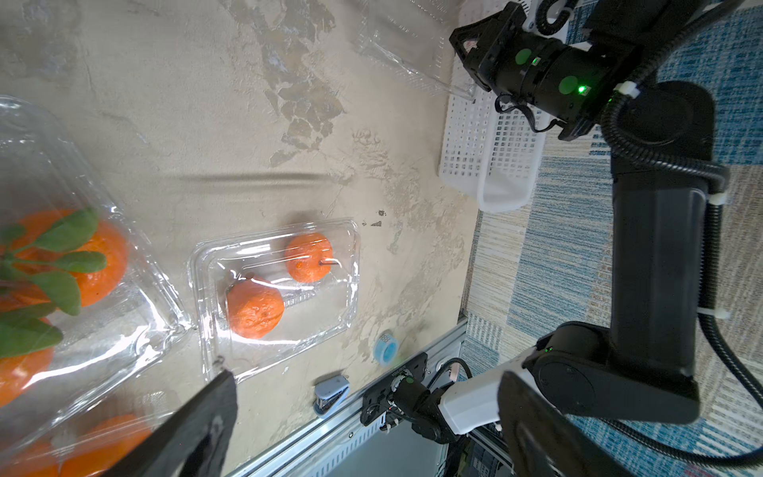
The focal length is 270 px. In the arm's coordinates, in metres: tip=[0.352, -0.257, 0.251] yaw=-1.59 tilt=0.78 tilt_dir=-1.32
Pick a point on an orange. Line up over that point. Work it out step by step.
Orange: pixel (255, 302)
Spot straight below the gripper: (201, 237)
Gap right in the image ≈ 0.029 m
Gap up in the image ≈ -0.061 m
Image right, in the arm's axes = (cos(yaw), sin(yaw)) = (cos(-1.59), sin(-1.59)) = (-0.019, -1.000)
Image up, in the arm's axes = (-sin(yaw), cos(yaw)) = (1.000, -0.019)
Move = gap right × image right + gap up × image up = 0.029 × (-0.019, -1.000) + (-0.061) × (1.000, -0.019) = (-0.062, -0.028) m
New position = tip + move = (0.352, -0.257) + (-0.062, -0.028) = (0.290, -0.285) m
Distance to move = √((-0.062)² + (-0.028)²) = 0.068 m
Already lined up (within 0.02 m)? 0.068 ≥ 0.02, so no
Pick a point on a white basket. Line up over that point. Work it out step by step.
White basket: pixel (491, 144)
Spot straight below the gripper: (201, 237)
Gap right in the image ≈ 0.369 m
Gap up in the image ≈ 0.082 m
Image right, in the arm's axes = (cos(yaw), sin(yaw)) = (cos(-1.59), sin(-1.59)) = (-0.019, -1.000)
Image up, in the arm's axes = (-sin(yaw), cos(yaw)) = (1.000, -0.019)
Move = gap right × image right + gap up × image up = 0.369 × (-0.019, -1.000) + 0.082 × (1.000, -0.019) = (0.075, -0.371) m
New position = tip + move = (0.352, -0.257) + (0.075, -0.371) = (0.427, -0.628) m
Distance to move = √(0.075² + (-0.371)²) = 0.379 m
Already lined up (within 0.02 m)? 0.379 ≥ 0.02, so no
